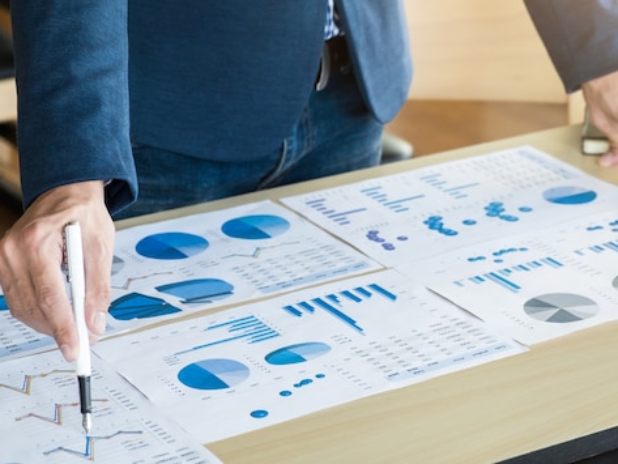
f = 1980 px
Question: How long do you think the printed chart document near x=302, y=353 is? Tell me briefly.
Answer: It comes to about 0.30 meters.

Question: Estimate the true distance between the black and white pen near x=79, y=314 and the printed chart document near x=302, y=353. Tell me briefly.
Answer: It comes to 0.19 meters.

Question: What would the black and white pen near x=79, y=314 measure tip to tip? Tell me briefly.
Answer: Approximately 0.15 meters.

